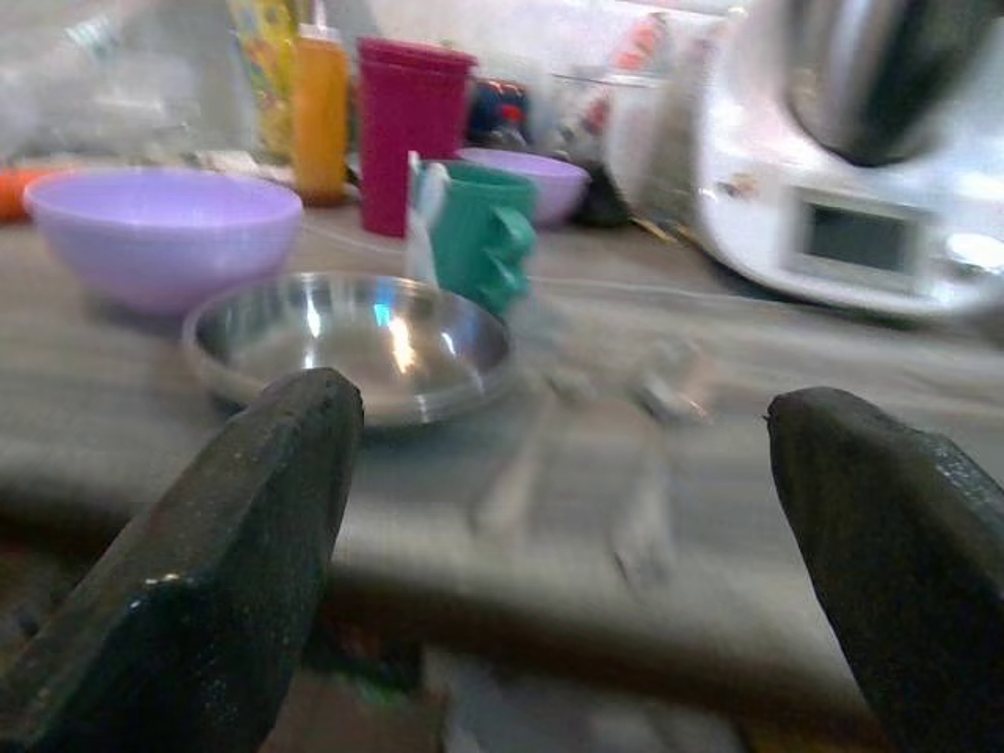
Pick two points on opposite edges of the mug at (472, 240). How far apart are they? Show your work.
Real size ≈ 5.9 cm
Edge pixels: (430, 240), (535, 240)
Apparent size = 535 − 430 = 105 px
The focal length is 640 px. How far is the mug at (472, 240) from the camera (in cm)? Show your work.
Depth = focal length × real size / apparent size = 640 × 5.9 / 105 = 36.0 cm
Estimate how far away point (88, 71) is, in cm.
61.1
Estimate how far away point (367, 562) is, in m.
0.221
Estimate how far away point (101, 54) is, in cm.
61.7
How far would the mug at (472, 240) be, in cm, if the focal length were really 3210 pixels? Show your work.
Depth = focal length × real size / apparent size = 3210 × 5.9 / 105 = 180.4 cm
